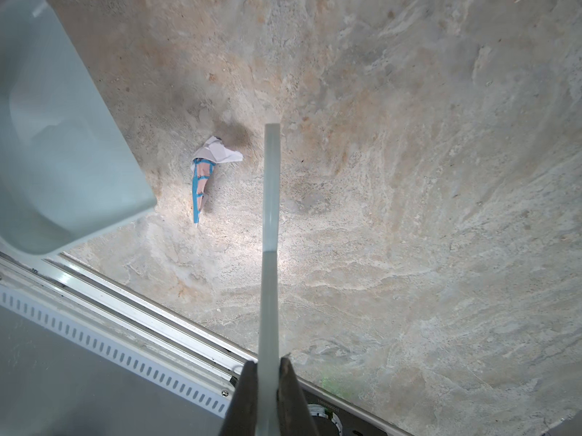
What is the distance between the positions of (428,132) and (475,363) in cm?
25.9

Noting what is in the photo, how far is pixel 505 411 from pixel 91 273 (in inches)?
21.76

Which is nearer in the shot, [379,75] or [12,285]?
[379,75]

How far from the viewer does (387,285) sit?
0.929 ft

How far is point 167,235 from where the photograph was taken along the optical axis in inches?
10.73

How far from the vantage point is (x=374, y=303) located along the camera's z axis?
290mm

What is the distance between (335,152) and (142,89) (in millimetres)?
197

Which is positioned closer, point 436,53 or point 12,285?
point 436,53

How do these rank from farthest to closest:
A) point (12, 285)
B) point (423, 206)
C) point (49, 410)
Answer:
point (49, 410) → point (12, 285) → point (423, 206)

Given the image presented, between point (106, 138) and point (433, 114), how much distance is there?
315mm

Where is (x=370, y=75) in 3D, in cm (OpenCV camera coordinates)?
(6.5, -11.3, 22.9)

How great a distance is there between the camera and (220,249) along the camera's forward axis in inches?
10.88

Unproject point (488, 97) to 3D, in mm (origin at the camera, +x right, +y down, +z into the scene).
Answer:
(161, -92, 233)

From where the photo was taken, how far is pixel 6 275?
0.286 m

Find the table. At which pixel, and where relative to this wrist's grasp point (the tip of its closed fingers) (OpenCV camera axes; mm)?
[435, 188], offset (147, -81, 164)

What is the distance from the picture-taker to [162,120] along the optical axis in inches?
9.41

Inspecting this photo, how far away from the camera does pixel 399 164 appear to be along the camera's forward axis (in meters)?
0.248

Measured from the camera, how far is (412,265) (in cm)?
27.6

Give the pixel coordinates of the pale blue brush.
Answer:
(269, 226)
